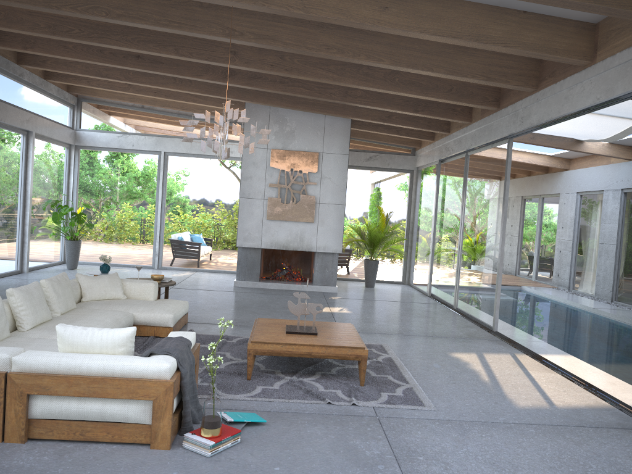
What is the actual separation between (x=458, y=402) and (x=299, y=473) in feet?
6.38

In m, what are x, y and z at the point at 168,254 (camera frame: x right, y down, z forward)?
(-3.38, 0.40, 12.58)

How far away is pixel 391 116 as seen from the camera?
9.94 m

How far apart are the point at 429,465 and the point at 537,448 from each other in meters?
0.89

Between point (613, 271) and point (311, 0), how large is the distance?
987cm

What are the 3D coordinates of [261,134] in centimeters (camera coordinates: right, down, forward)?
(-104, -195, 1044)

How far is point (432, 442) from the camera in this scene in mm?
3682

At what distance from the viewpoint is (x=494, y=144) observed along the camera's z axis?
8.21m

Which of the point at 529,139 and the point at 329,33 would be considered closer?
the point at 329,33

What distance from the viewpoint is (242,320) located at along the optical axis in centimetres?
737

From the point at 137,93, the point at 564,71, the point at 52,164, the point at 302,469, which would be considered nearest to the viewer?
the point at 302,469

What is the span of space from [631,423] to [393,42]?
4.55 meters

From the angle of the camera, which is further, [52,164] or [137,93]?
[52,164]

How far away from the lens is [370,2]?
5.19m

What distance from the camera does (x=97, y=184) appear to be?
12.4 meters

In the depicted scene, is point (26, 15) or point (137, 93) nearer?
point (26, 15)

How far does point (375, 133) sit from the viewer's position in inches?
439

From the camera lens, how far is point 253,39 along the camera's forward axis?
6.30 meters

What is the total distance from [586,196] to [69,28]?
11714 millimetres

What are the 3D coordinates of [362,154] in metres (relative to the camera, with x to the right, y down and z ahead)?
(1.08, -1.90, 12.65)

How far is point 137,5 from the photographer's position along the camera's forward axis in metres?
6.22

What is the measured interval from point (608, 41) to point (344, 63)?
3.42 metres

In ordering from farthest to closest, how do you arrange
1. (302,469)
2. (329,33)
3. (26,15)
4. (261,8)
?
(26,15) > (329,33) > (261,8) > (302,469)
